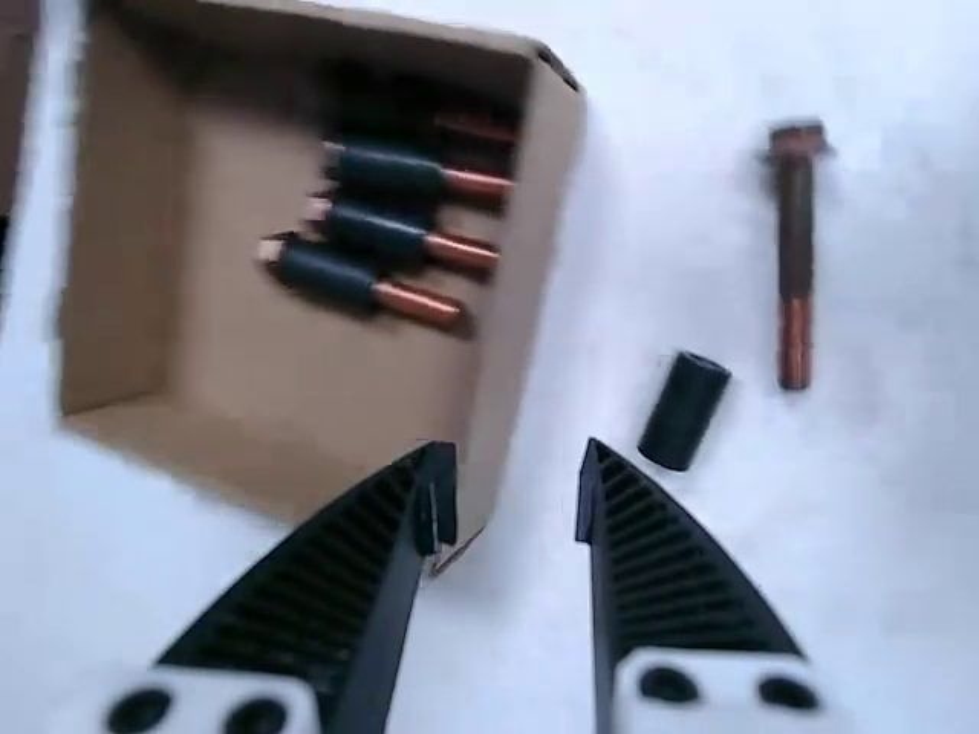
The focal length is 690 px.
**Question:** Which direction, left or right, would you tug the copper bolt located at 794,254 to get it nearer the middle of the image?
**Answer:** left

**Question:** Would lifting the box located at 115,245 straight up in the picture leave it on the left side of the image?
**Answer:** yes

**Question:** If you were moving the copper bolt located at 794,254 instead, would you move it left or right, as the camera sees it, to put it dead centre?
**Answer:** left

